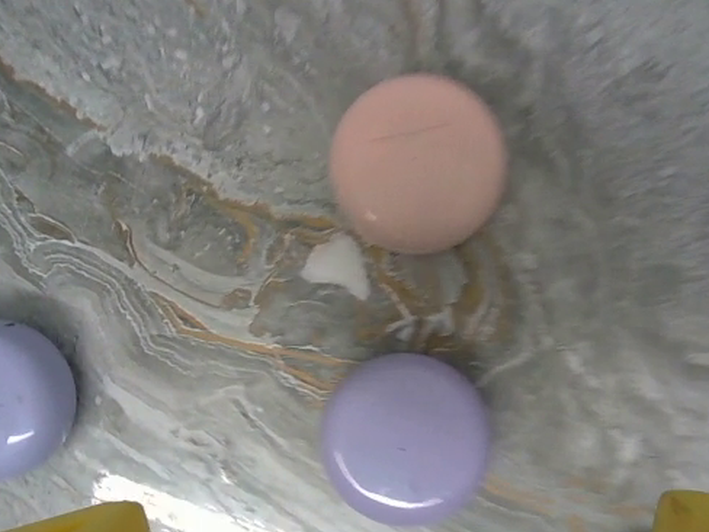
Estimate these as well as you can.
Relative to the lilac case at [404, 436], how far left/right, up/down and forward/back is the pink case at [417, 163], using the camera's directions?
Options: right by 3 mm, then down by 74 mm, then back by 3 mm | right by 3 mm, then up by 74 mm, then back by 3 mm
right by 3 mm, then up by 74 mm, then back by 3 mm
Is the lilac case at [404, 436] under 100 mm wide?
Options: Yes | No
Yes
